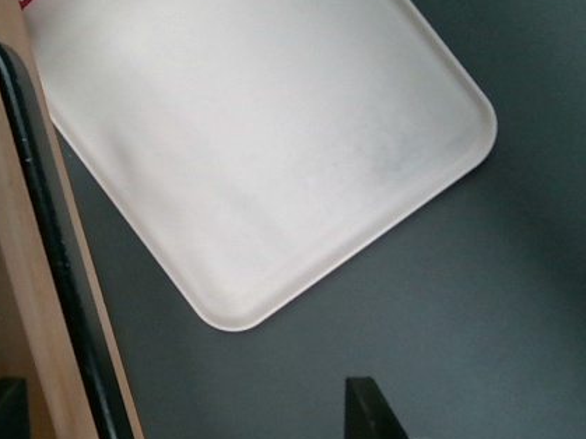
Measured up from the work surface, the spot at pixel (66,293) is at 10.5 inches.
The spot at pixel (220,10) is 0.0 inches above the work surface.
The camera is 16.6 inches above the work surface.
